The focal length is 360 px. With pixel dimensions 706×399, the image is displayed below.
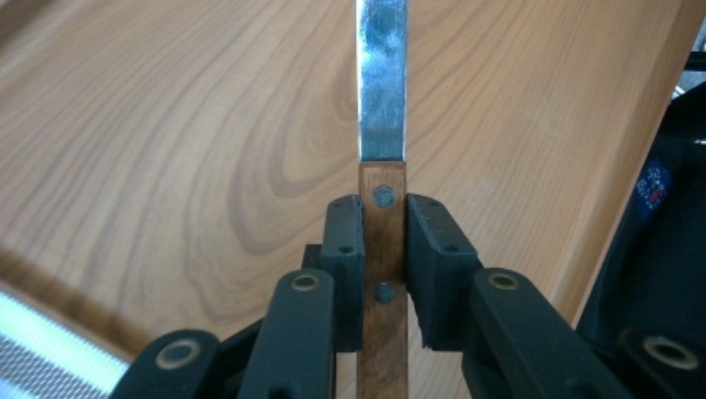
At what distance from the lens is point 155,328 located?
0.442 feet

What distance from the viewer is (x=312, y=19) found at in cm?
16.9

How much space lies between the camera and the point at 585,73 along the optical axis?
0.663ft

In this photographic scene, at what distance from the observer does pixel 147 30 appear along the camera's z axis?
15.1cm

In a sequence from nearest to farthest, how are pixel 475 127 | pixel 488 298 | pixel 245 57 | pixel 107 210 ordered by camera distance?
pixel 488 298 → pixel 107 210 → pixel 245 57 → pixel 475 127

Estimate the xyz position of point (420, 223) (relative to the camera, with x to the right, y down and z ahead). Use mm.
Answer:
(16, 6, 85)

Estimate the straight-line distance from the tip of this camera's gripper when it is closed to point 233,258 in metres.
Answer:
0.069

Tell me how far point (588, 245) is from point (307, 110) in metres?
0.157

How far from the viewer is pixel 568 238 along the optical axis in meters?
0.183

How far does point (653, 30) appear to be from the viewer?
0.220 meters

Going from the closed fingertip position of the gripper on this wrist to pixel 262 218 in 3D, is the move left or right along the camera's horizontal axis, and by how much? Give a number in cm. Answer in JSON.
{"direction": "left", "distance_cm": 4.8}

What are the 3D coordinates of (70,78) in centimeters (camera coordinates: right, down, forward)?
(-11.1, -4.7, 14.1)

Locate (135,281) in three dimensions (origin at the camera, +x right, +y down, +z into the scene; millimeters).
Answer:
(-82, 31, 136)

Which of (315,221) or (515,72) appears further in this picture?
(515,72)

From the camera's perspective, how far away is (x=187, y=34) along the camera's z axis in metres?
0.154

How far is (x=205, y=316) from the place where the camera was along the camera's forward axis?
0.139m

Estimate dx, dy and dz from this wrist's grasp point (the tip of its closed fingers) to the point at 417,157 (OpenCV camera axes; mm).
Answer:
(20, -26, 58)

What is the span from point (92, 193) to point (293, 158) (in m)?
0.078

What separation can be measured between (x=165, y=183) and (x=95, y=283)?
44 millimetres

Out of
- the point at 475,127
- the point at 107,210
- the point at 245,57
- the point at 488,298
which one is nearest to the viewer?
the point at 488,298

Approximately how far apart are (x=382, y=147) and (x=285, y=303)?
0.158 feet

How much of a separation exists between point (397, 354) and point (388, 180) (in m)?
0.045

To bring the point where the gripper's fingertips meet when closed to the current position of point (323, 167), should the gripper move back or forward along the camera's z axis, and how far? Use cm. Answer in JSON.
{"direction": "forward", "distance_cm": 4.7}

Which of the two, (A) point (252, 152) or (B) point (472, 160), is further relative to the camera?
(B) point (472, 160)

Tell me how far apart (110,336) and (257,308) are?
0.052 metres

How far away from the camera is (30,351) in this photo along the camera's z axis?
0.412 feet
